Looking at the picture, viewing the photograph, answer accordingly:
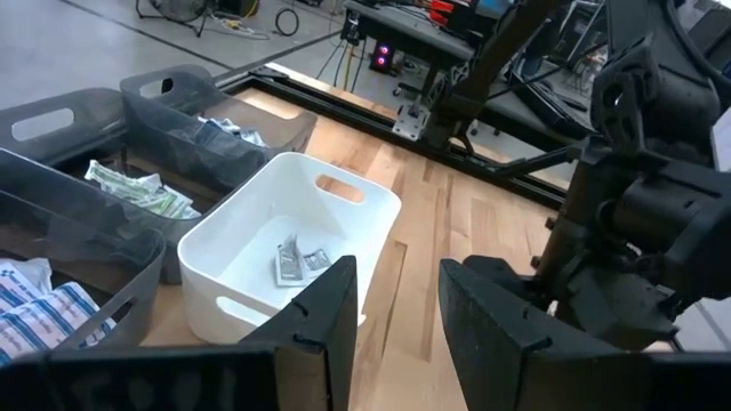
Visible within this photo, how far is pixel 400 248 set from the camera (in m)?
0.457

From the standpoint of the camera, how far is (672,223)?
22.8 centimetres

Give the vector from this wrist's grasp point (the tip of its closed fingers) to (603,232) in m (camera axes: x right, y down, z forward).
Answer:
(0.168, -0.001, 0.170)

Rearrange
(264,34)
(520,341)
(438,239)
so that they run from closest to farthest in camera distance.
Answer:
1. (520,341)
2. (438,239)
3. (264,34)

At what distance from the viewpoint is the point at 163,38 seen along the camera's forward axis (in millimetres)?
3180

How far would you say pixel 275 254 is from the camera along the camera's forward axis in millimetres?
377

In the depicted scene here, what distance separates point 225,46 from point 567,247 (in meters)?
3.888

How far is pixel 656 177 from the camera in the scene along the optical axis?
250mm

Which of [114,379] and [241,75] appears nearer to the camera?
[114,379]

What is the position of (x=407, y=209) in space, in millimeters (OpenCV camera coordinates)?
(55, 1, 533)

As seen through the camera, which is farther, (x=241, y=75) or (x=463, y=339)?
(x=241, y=75)

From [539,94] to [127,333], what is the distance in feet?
3.538

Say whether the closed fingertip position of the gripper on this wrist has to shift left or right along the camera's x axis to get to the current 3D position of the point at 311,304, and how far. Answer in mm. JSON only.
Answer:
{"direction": "left", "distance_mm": 22}

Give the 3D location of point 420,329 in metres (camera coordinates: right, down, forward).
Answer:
(0.051, 0.119, 0.366)

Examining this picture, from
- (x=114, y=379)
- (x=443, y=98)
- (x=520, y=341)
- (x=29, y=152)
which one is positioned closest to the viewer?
(x=114, y=379)

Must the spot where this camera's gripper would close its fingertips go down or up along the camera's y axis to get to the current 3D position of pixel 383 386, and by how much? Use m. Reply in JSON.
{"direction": "down", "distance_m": 0.128}

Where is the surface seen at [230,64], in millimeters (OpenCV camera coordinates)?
(-1205, -1253, 3192)

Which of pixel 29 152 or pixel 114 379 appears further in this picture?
pixel 29 152

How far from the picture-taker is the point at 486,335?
0.074 meters

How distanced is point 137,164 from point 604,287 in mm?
475

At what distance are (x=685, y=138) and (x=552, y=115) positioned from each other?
2.411ft

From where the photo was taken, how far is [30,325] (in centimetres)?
23.2

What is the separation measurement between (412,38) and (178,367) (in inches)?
42.09

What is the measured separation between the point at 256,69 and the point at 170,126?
38.0 centimetres

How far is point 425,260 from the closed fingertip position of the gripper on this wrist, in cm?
35.0

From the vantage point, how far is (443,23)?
1.111 metres

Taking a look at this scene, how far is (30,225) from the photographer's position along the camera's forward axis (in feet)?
0.949
